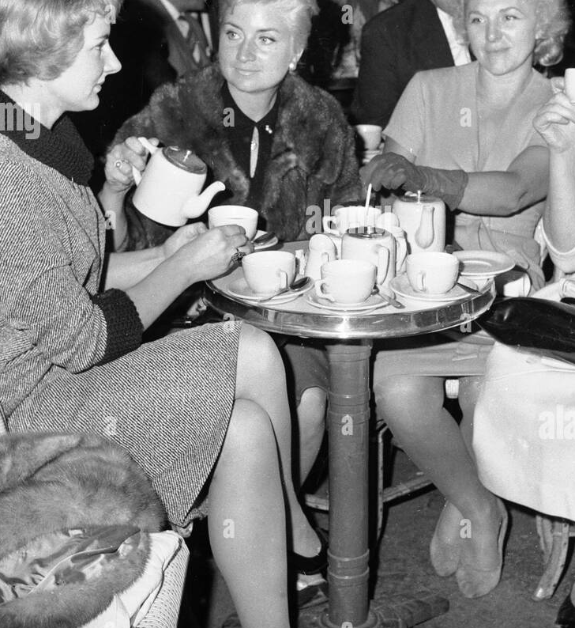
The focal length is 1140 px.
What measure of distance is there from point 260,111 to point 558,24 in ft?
2.86

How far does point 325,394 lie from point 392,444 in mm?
504

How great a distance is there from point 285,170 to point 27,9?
1001 mm

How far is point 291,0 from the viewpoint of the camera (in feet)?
9.74

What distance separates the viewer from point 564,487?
8.45 feet

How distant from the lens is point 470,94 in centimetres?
327

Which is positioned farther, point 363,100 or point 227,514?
point 363,100

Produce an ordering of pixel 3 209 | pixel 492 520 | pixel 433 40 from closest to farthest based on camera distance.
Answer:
pixel 3 209 < pixel 492 520 < pixel 433 40

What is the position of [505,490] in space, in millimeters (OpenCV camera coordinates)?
(514, 417, 2690)

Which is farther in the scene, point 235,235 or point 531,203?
point 531,203

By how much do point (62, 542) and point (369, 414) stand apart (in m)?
1.00

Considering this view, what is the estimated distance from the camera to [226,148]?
10.1 feet

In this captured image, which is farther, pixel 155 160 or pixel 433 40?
pixel 433 40

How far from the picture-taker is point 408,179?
113 inches

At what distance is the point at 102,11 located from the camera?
2345mm

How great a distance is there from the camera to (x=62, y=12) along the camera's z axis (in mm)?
2280

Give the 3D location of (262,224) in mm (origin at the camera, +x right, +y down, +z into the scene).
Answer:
(-68, -245, 3109)

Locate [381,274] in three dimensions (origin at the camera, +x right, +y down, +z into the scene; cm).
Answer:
(20, -9, 244)

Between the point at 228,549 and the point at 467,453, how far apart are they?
916 millimetres

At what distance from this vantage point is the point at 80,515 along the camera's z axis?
185 centimetres

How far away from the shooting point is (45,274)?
83.6 inches

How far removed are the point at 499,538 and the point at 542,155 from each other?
1049 mm

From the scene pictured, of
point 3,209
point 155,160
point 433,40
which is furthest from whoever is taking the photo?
point 433,40
